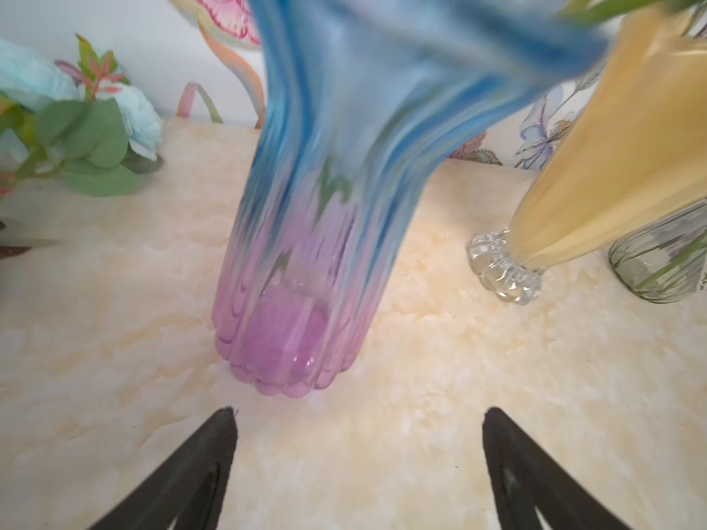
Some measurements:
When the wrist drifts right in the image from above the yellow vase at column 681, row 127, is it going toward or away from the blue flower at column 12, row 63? away from
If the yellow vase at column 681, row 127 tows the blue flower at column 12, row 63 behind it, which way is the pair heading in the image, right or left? right
